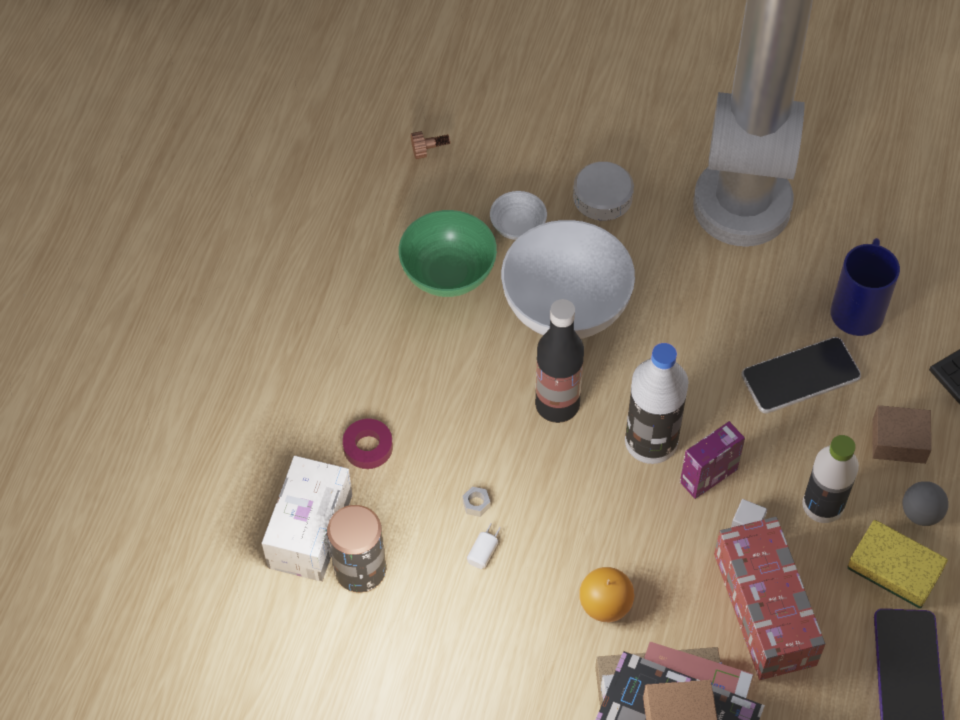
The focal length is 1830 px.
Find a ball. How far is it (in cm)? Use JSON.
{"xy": [925, 503], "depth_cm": 229.6}
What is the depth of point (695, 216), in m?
2.59
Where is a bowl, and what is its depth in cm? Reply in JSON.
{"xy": [517, 213], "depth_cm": 259.5}
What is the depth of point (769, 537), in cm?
225.4
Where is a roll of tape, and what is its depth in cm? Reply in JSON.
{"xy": [367, 431], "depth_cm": 240.1}
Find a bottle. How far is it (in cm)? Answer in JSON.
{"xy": [559, 366], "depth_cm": 230.1}
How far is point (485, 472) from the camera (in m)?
2.38
